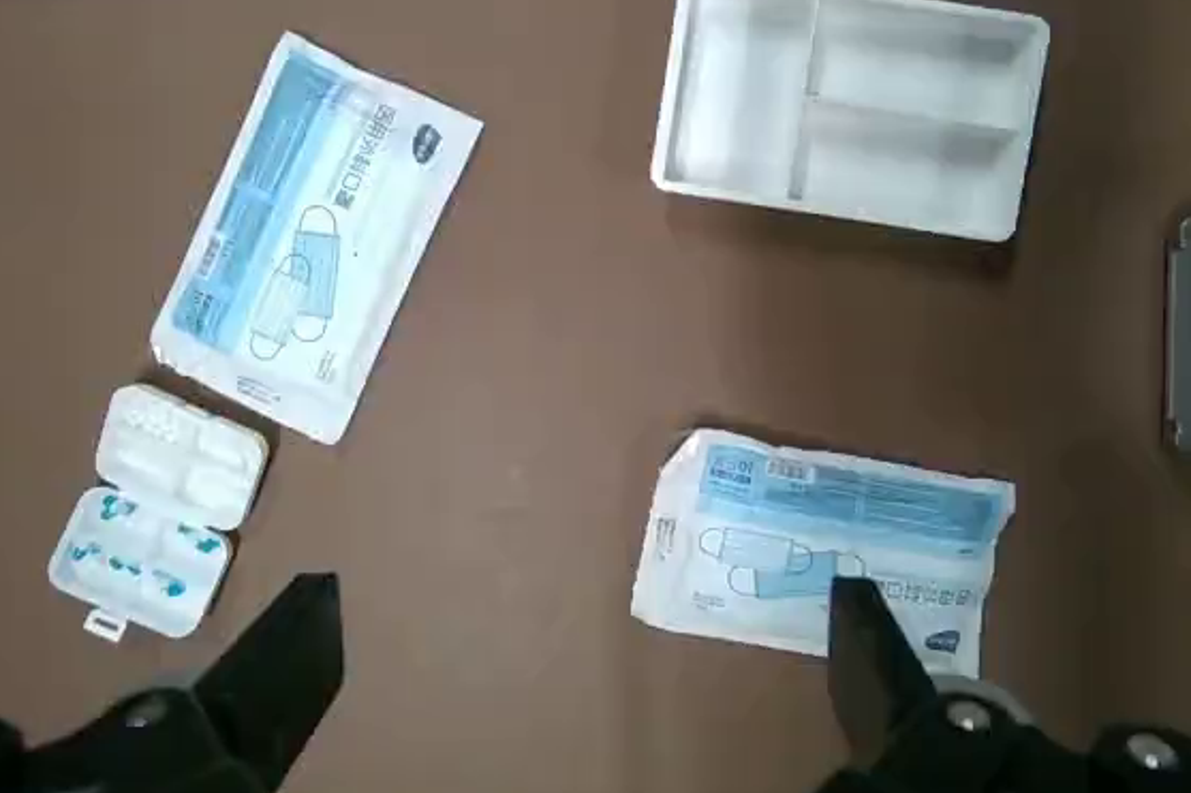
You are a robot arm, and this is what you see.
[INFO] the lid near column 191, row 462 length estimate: 11 centimetres
